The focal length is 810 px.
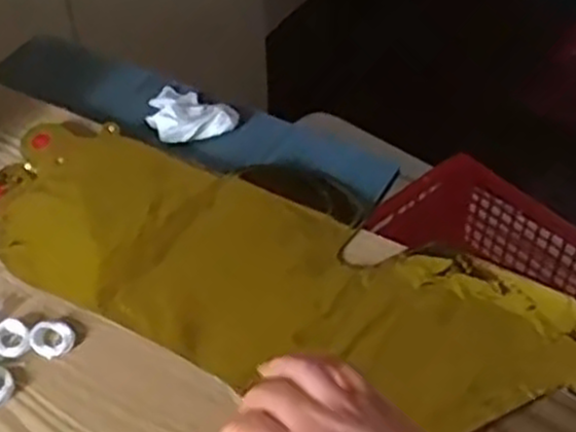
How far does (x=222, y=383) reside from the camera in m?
0.517

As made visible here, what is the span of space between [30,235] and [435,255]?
0.304m

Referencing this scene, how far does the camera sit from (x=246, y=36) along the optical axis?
1.651 meters

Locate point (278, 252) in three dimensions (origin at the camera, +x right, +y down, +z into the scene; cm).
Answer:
(-0.7, 2.7, 59.7)

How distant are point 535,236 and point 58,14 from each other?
0.689 metres

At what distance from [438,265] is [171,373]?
20.2 cm

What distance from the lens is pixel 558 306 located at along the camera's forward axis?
564 millimetres

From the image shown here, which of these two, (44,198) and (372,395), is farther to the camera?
(44,198)

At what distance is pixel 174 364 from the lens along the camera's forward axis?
0.529 meters

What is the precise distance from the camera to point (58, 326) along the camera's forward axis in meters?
0.546

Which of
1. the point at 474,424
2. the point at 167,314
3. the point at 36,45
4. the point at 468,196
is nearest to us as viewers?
the point at 474,424

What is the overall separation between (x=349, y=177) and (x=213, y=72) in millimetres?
1086

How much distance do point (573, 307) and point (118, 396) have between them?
12.32 inches

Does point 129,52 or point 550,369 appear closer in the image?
point 550,369

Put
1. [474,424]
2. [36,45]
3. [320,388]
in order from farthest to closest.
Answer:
[36,45] → [474,424] → [320,388]

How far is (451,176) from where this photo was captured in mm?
1080

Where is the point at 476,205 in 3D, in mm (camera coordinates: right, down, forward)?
(250, -14, 1079)

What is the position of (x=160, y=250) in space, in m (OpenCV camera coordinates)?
(-0.095, 0.026, 0.598)

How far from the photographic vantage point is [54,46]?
0.788m

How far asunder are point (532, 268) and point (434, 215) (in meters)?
0.147

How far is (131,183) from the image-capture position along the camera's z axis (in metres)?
0.643

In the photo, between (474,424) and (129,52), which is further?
(129,52)

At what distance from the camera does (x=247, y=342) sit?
538 millimetres
